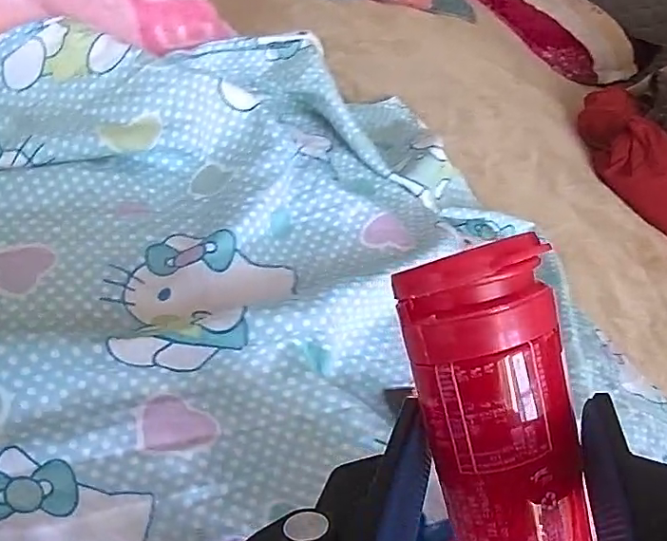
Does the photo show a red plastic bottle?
Yes

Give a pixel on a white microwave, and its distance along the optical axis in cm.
I don't see any white microwave in this image.

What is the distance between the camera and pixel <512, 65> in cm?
Approximately 89.8 cm

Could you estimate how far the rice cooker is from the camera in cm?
I don't see any rice cooker in this image.

